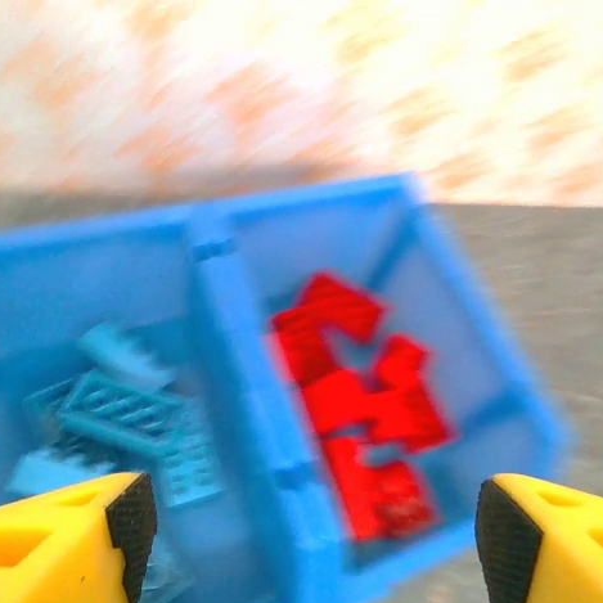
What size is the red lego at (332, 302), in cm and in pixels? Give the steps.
Actual size ~ 6.2 cm
Opposite edges: (305, 289), (376, 325)
Apparent size = sqrt((376 - 305)**2 + (325 - 289)**2) = 80 px
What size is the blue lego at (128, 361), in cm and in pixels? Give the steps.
Actual size ~ 6.1 cm
Opposite edges: (89, 330), (161, 387)
Apparent size = sqrt((161 - 89)**2 + (387 - 330)**2) = 92 px
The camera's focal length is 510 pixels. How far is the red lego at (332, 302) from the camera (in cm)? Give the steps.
Depth = focal length * actual size / apparent size = 510 * 6.2 / 80 = 39.5 cm
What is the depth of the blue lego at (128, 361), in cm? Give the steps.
Depth = focal length * actual size / apparent size = 510 * 6.1 / 92 = 33.8 cm
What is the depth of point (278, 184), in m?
0.476
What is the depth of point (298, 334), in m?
0.375
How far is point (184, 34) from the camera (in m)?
0.344
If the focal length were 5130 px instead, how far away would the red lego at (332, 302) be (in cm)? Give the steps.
Depth = focal length * actual size / apparent size = 5130 * 6.2 / 80 = 397.6 cm
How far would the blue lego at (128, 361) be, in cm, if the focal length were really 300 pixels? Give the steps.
Depth = focal length * actual size / apparent size = 300 * 6.1 / 92 = 19.9 cm
